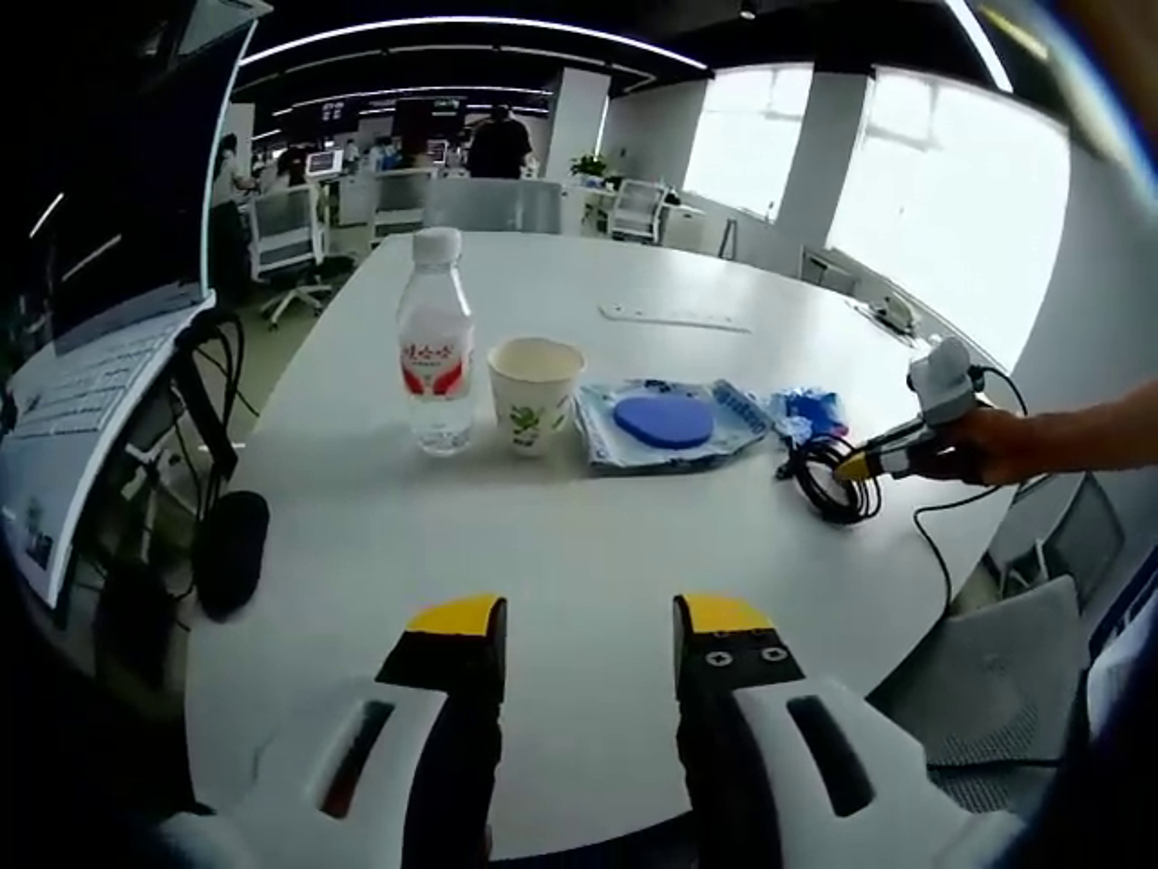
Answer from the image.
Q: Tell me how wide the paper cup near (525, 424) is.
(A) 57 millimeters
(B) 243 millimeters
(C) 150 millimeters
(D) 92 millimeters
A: A
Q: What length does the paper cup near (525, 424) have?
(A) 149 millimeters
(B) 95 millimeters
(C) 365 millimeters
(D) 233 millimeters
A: B
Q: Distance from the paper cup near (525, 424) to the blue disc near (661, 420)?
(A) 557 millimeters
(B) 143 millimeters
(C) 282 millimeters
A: B
